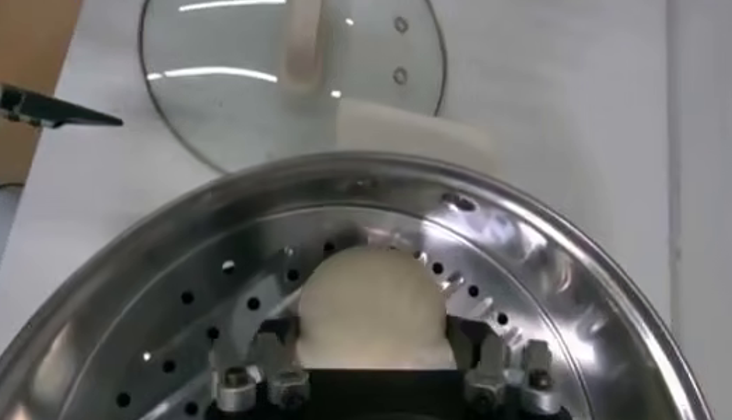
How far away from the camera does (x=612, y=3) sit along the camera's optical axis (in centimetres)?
51.8

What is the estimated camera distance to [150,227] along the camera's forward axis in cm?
18.4

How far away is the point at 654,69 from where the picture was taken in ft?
1.677

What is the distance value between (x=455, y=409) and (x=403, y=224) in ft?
0.332

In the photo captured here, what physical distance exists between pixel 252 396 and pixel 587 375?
0.160 meters

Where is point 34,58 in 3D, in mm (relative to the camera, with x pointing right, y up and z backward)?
(-773, 353, -1039)

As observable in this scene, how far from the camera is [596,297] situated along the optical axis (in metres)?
0.199

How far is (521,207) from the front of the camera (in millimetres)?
196

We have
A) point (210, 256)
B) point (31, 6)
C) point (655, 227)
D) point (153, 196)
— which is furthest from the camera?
point (31, 6)

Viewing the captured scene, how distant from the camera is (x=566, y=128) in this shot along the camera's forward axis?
0.470 m

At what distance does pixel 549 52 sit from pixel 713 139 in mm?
177

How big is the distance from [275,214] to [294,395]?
9.3cm

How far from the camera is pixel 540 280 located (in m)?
0.215

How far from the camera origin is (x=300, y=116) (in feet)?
1.336

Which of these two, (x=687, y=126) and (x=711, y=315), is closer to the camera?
(x=711, y=315)

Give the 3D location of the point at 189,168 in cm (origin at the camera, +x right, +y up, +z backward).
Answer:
(-15.1, 3.5, -38.8)

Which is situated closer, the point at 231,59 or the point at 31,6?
the point at 231,59

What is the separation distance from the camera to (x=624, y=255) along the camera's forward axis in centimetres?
45.4

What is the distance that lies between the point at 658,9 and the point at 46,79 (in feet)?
3.900

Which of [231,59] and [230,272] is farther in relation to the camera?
[231,59]

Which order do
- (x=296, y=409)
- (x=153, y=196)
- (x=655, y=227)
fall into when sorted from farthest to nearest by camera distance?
(x=655, y=227) > (x=153, y=196) > (x=296, y=409)

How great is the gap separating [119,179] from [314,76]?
0.183m

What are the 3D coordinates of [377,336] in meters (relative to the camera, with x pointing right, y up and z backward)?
(0.005, -0.059, -0.211)
